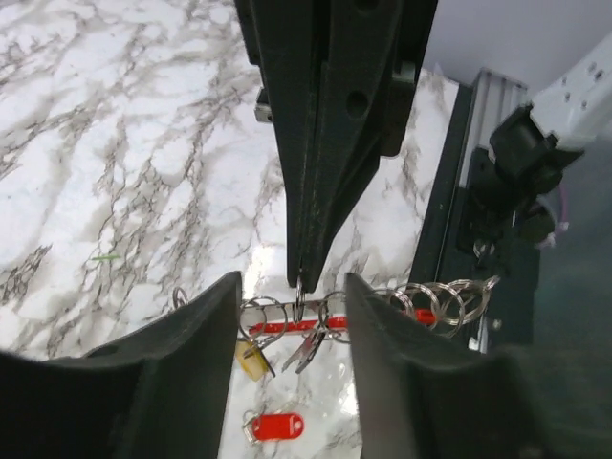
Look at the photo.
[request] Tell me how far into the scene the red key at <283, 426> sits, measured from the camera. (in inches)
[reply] 13.6 inches.
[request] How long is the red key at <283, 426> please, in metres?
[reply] 0.048 metres.
